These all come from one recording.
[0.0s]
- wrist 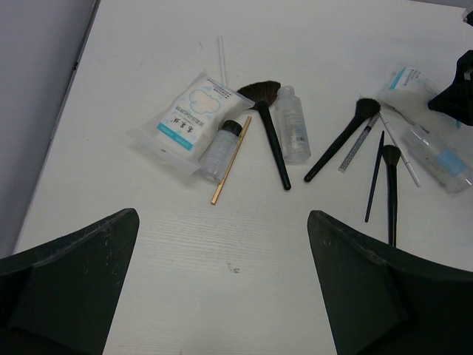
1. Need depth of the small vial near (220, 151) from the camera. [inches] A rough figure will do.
16
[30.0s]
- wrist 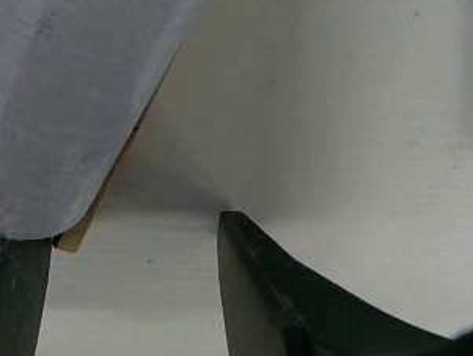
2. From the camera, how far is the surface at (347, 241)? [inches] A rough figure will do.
6
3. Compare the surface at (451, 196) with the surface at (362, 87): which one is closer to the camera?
surface at (362, 87)
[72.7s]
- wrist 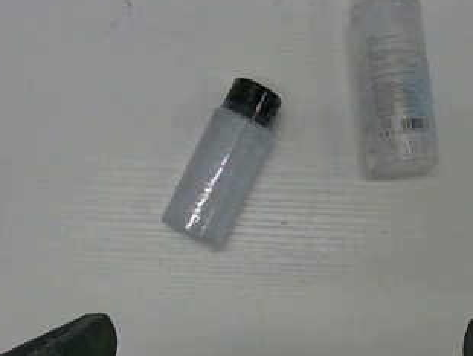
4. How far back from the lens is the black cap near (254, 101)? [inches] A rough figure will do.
13
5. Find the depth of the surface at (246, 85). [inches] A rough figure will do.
13
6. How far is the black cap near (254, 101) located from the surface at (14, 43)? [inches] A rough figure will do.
6
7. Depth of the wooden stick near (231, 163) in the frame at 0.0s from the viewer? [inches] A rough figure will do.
16
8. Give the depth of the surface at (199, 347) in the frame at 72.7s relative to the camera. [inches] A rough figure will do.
13
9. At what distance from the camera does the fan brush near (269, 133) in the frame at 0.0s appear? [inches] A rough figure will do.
17
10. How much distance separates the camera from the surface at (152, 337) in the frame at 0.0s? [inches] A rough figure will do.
14
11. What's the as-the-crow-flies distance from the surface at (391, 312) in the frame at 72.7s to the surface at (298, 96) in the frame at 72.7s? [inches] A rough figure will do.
5
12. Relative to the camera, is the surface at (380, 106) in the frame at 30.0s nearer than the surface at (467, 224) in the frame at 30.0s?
Yes.
